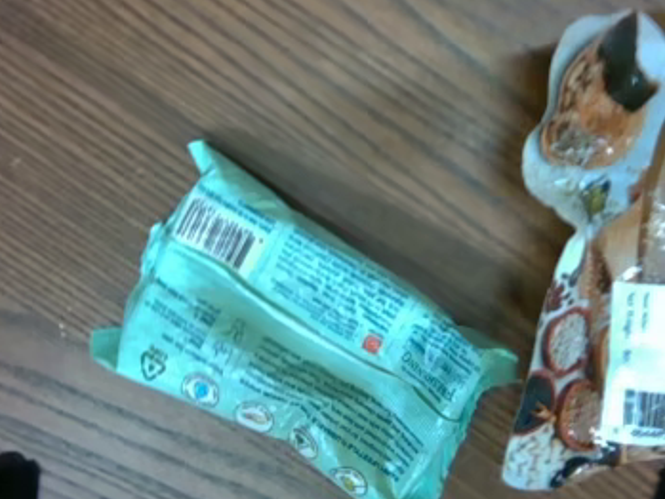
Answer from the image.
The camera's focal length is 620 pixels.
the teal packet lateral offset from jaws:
Left: 27 mm
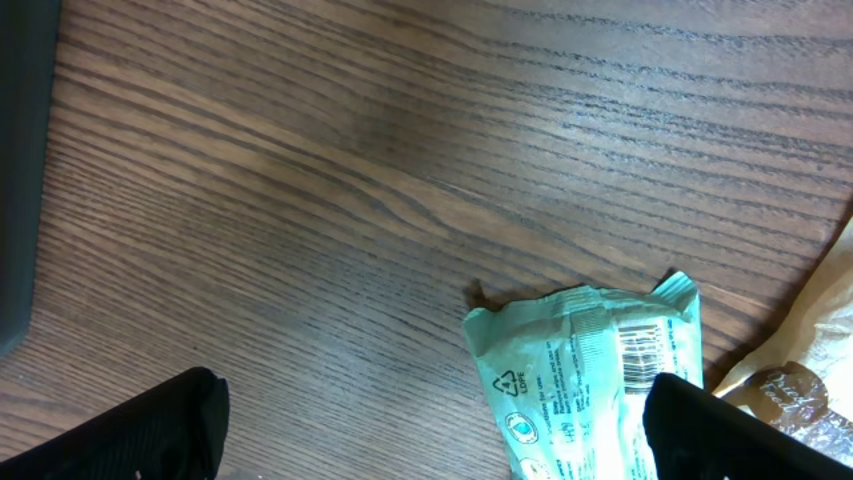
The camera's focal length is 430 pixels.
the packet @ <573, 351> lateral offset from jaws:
Right: 52 mm
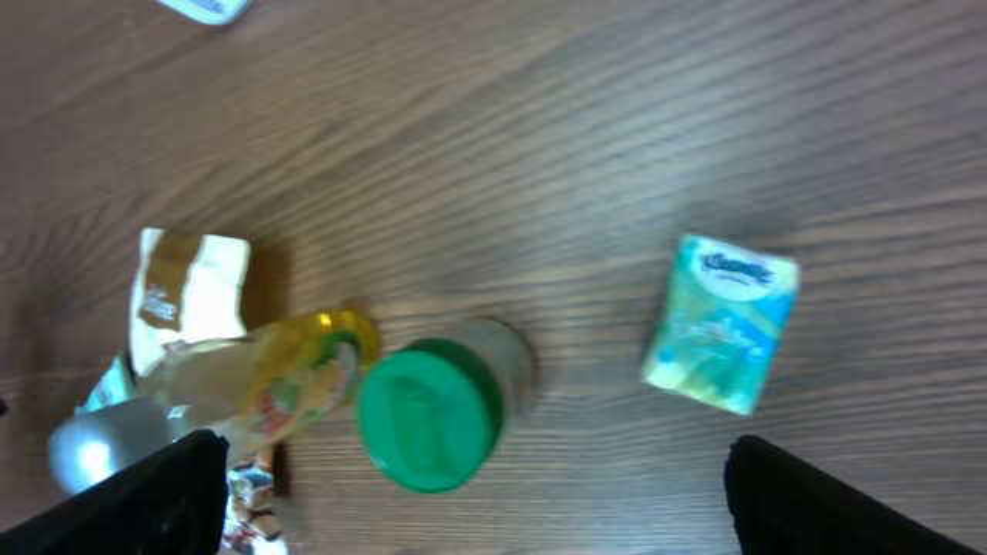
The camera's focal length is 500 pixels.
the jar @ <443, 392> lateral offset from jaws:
Left: 20 mm
